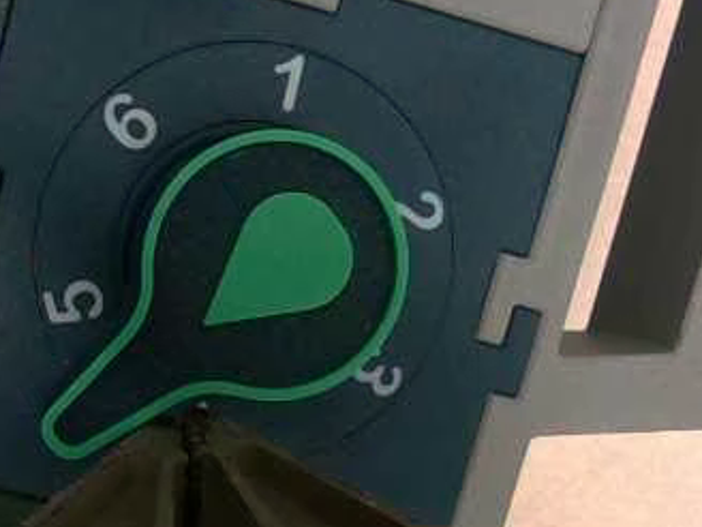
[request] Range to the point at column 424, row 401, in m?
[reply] 0.174 m
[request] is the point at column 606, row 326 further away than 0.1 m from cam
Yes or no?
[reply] yes
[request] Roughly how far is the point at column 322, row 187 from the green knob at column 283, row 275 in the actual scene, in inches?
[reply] 0.6 in
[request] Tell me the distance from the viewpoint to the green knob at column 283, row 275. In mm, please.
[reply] 142 mm
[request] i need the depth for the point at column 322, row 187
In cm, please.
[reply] 14.4 cm
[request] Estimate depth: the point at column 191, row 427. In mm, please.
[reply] 130 mm
